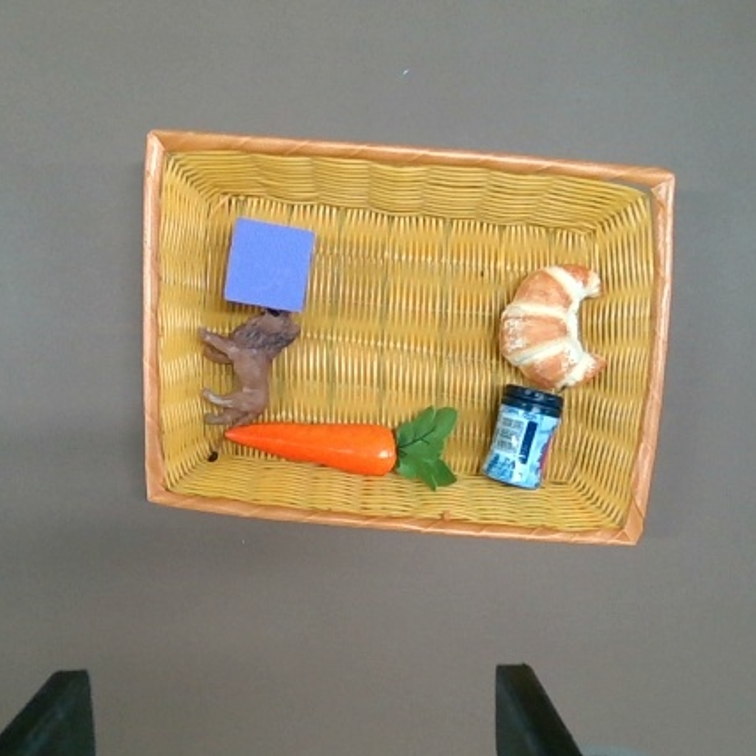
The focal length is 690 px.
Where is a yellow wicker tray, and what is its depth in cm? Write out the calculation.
Position in the image: (427, 234)
Endpoints: (144, 321), (665, 356)
Span in the image = √((665 - 144)² + (356 - 321)²) = 522 px
Physical span ≈ 39.4 cm
Depth = focal length · physical span / span in the image = 690 · 39.4 / 522 = 52.1 cm
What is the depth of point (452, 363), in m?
0.579
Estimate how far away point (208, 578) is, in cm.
60.7
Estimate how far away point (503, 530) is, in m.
0.540
